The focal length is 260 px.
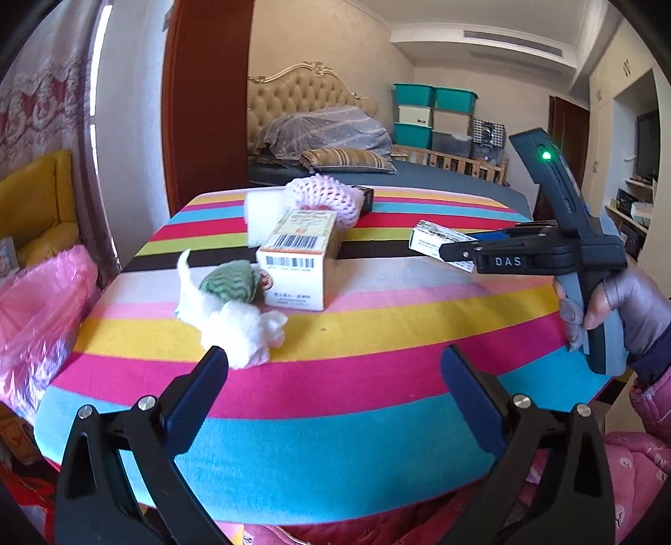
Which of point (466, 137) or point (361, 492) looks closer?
point (361, 492)

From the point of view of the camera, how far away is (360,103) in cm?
250.4

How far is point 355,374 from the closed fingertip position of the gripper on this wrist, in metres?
0.035

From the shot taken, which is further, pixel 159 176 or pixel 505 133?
pixel 505 133

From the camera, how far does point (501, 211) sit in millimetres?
532

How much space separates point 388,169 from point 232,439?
1.612 meters

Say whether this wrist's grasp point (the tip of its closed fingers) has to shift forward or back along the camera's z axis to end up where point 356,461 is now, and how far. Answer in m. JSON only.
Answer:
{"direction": "back", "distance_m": 0.027}

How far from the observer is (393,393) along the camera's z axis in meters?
0.139

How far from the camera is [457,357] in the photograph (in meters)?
0.093

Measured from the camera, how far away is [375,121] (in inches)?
80.29

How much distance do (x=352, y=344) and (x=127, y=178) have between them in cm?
150.6

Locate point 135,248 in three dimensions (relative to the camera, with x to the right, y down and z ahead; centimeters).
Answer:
(-116.8, -15.6, 117.4)

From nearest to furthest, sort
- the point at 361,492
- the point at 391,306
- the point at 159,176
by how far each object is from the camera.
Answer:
the point at 361,492
the point at 391,306
the point at 159,176

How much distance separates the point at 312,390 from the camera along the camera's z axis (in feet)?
0.459

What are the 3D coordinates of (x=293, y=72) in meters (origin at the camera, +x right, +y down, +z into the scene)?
(-0.371, -1.785, 1.743)

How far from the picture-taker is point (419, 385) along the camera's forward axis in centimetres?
14.4

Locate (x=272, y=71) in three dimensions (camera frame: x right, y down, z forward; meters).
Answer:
(-0.537, -1.733, 1.651)

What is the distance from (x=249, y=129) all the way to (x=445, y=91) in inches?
100.98

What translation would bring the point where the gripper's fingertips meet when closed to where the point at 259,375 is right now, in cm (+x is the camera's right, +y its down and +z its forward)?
(-4.7, 2.7, 1.6)

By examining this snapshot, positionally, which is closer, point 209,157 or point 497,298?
point 497,298

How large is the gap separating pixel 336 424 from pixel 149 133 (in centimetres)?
111.0

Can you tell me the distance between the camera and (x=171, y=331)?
0.168 metres

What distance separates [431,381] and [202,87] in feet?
2.644

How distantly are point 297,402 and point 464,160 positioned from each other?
3426mm

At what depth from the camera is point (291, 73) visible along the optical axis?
1.734m

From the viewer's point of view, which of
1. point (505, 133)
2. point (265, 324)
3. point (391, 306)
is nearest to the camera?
point (265, 324)

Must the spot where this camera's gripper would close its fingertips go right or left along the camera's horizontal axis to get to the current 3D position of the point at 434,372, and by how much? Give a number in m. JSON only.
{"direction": "right", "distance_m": 0.064}
